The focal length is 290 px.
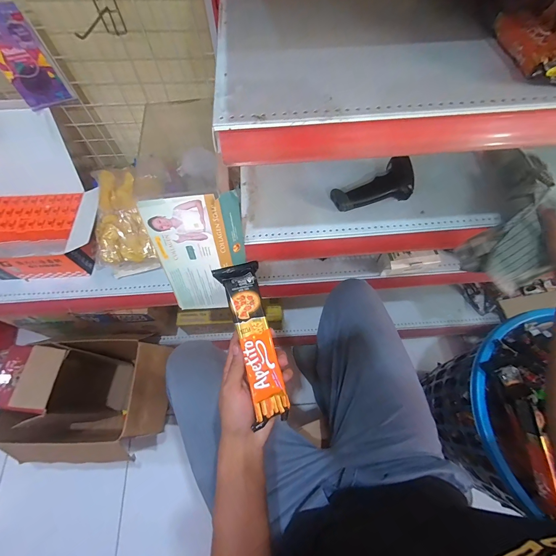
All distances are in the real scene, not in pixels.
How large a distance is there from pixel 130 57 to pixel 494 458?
1.03 meters

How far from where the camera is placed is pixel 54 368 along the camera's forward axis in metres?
0.72

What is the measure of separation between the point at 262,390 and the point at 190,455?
25.8cm

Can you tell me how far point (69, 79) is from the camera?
0.65m

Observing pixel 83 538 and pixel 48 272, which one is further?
pixel 83 538

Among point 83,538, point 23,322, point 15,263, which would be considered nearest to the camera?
point 15,263

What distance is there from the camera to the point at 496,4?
38.5cm

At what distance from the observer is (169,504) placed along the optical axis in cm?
89.4

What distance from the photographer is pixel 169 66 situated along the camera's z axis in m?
0.63

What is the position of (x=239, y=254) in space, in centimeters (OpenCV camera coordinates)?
(-7.3, -4.5, 54.8)

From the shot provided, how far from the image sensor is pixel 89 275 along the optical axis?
2.500 feet

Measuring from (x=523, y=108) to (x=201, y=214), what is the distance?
0.46 meters

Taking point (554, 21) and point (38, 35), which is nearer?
point (554, 21)

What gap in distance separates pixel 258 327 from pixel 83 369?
3.153 feet

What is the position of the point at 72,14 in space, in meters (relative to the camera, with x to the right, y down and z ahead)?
(-0.391, -0.499, 0.546)

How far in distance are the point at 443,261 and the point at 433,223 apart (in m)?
0.26

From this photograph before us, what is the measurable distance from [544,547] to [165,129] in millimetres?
1008

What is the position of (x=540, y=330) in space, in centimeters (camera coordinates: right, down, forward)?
(53.5, 10.7, 58.5)

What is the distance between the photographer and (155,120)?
2.624 ft

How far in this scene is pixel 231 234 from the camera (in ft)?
1.70

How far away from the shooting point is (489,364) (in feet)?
1.74

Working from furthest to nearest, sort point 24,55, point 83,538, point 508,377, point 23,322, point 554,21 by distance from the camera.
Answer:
point 83,538 > point 23,322 > point 24,55 > point 508,377 > point 554,21

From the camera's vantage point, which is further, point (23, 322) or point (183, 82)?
point (23, 322)
